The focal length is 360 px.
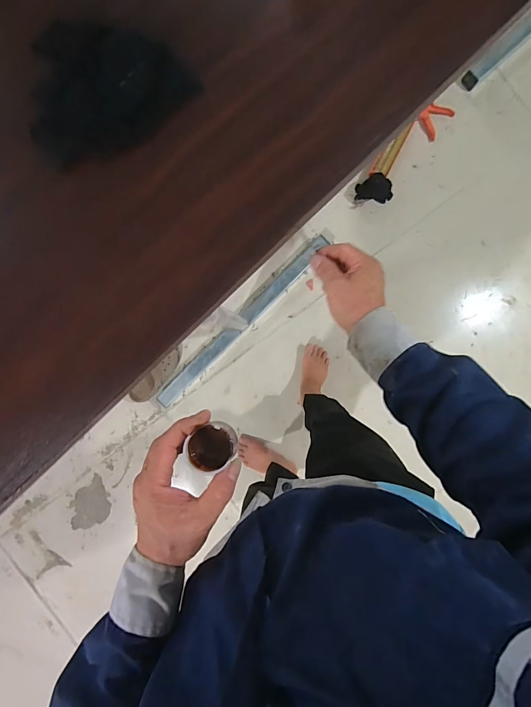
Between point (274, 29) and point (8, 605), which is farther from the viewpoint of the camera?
point (8, 605)

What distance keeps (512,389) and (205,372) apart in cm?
109.3

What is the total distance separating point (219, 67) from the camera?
0.423 meters

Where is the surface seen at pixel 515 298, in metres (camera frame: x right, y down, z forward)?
(0.874, -0.193, 1.239)

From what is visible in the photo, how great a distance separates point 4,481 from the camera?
0.448 meters

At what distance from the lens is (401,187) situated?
47.97 inches

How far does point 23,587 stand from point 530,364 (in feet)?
6.733

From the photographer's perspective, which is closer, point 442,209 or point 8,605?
point 442,209

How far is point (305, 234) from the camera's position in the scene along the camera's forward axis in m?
1.222

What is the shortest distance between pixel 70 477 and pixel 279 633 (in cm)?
129.3

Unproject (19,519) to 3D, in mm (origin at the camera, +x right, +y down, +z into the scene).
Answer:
(-885, 598, 1278)

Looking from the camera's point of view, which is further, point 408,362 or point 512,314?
point 512,314

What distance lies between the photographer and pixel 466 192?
3.925 ft

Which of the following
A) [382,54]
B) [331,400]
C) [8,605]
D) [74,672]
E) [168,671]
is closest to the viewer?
[168,671]

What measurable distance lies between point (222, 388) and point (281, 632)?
1.050 metres

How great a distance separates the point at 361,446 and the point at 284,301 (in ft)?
2.282

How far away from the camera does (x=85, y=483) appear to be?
128.9 centimetres

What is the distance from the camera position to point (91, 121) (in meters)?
0.410

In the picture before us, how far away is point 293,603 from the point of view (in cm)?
24.9

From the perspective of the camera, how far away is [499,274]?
1229 mm

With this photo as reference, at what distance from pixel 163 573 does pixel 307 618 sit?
0.149 m

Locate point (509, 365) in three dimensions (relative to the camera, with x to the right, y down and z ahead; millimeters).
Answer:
(863, 42, 1257)

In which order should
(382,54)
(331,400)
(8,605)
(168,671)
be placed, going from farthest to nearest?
(8,605), (331,400), (382,54), (168,671)
